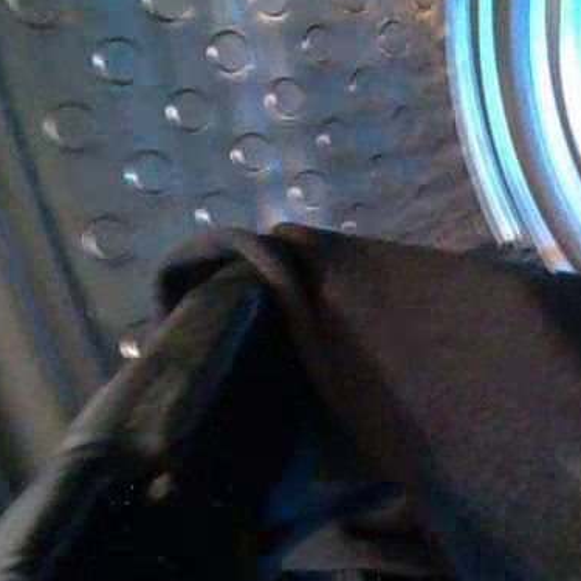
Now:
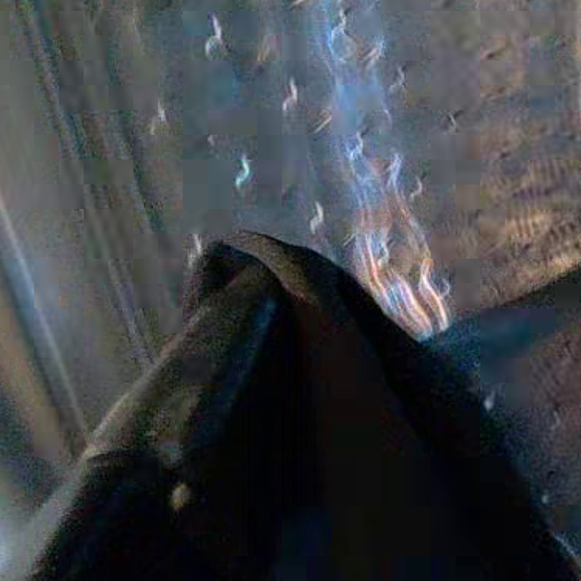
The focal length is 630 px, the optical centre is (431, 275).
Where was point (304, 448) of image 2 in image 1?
on the gripper
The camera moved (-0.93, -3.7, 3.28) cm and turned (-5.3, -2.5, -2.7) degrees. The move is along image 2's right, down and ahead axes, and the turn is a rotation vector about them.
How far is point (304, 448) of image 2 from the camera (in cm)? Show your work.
In image 1: it moves with the camera, so can't triangulate
Depth ≈ 7.8 cm
